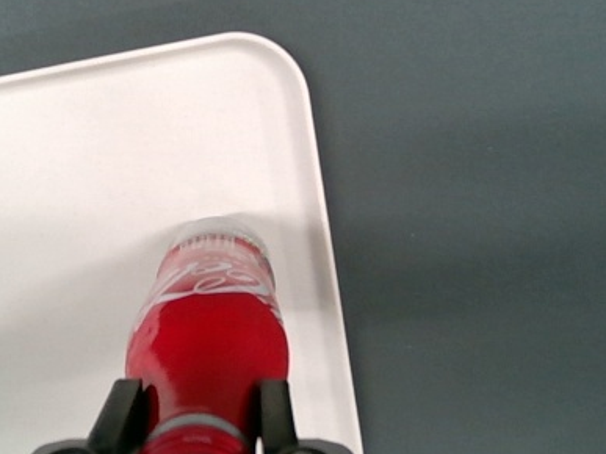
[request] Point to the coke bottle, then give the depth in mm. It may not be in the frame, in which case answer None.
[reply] (201, 348), 157 millimeters
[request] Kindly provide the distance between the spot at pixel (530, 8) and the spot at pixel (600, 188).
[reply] That's roughly 101 millimeters.
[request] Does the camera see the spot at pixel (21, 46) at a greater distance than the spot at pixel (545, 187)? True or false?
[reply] False.
